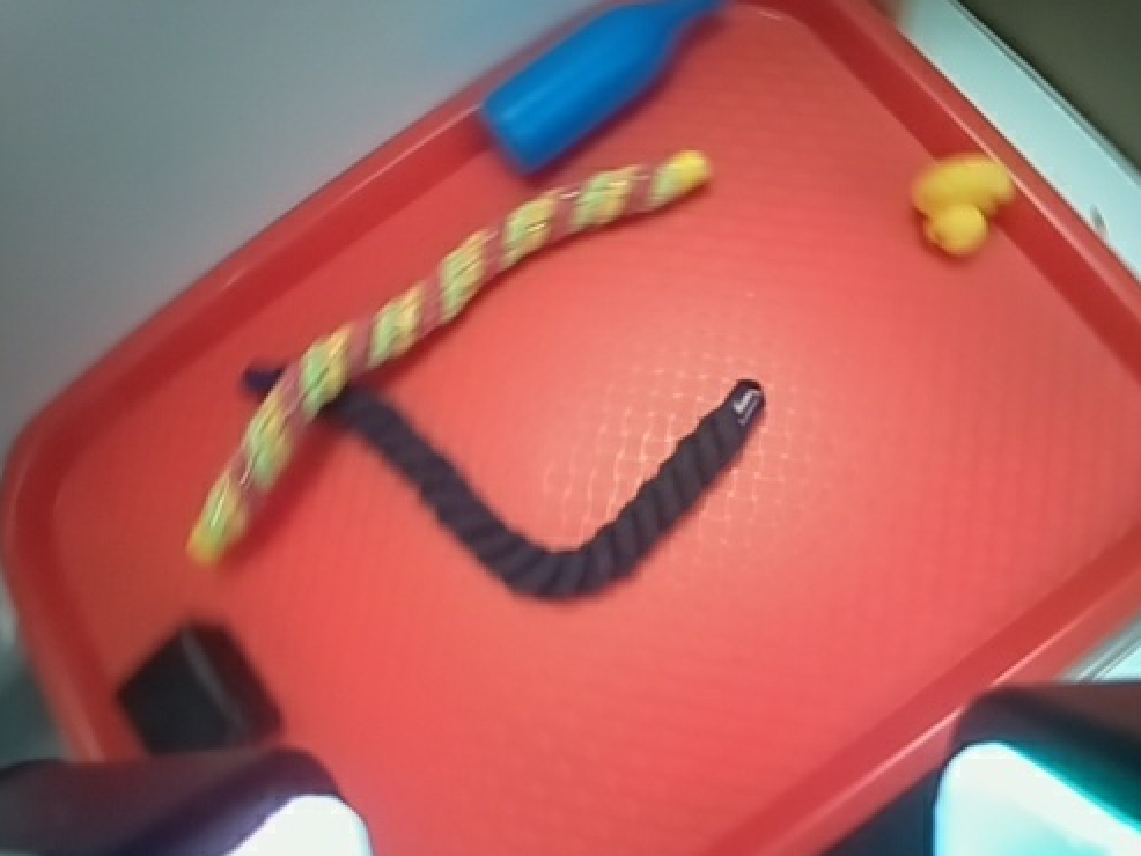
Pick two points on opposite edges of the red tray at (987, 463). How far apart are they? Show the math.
Actual span ≈ 29.8 cm
Edge pixels: (351, 172), (846, 830)
Span in the image = √((846 − 351)² + (830 − 172)²) = 823 px
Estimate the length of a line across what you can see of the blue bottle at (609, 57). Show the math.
Actual span ≈ 3.2 cm
Edge pixels: (586, 26), (636, 95)
Span in the image = √((636 − 586)² + (95 − 26)²) = 85 px
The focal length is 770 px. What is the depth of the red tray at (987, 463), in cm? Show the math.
Distance from the camera = focal length × actual span ÷ span in the image = 770 × 29.8 ÷ 823 = 27.9 cm
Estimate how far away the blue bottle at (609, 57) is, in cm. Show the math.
Distance from the camera = focal length × actual span ÷ span in the image = 770 × 3.2 ÷ 85 = 29.0 cm
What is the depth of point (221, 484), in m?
0.262
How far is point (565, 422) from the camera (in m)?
0.280
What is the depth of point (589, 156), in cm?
29.7
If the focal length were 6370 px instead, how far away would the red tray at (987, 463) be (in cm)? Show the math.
Distance from the camera = focal length × actual span ÷ span in the image = 6370 × 29.8 ÷ 823 = 230.7 cm
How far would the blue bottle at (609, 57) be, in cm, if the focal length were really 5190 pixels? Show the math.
Distance from the camera = focal length × actual span ÷ span in the image = 5190 × 3.2 ÷ 85 = 195.4 cm
